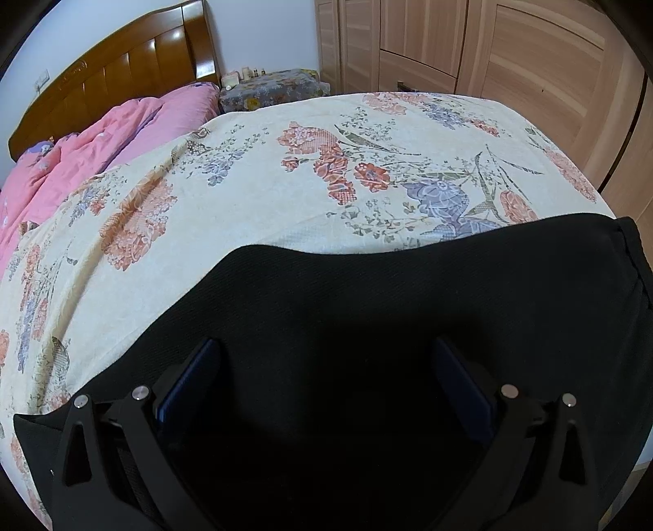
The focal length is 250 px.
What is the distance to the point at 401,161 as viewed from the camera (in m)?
0.200

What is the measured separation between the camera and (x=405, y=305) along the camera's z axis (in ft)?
0.355

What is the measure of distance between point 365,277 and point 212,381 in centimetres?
8.4

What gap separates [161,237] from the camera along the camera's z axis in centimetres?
17.1

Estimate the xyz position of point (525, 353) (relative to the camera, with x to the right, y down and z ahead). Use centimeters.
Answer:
(10.0, 4.2, 9.1)

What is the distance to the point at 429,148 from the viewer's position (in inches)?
8.33

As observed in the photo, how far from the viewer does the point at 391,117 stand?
0.249 metres

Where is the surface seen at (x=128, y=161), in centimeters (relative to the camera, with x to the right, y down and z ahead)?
(-28.4, -15.4, 25.6)

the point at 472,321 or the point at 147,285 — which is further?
the point at 147,285

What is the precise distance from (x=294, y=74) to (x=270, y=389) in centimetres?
148.2

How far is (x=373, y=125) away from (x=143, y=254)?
0.255 m

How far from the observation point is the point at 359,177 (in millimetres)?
189

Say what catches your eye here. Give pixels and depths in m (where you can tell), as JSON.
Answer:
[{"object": "pants", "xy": [408, 294], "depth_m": 0.110}, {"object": "bedspread", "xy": [286, 196], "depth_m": 0.182}, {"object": "headboard", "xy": [123, 78]}, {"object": "quilt", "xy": [82, 155]}, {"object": "wardrobe", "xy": [490, 49]}]

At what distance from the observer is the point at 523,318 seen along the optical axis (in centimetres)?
9.9

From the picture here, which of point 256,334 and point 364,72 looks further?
point 364,72

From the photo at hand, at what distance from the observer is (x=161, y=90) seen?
34.02 inches

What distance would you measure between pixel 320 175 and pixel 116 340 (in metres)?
0.201

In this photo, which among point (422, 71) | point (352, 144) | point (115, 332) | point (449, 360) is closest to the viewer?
point (449, 360)
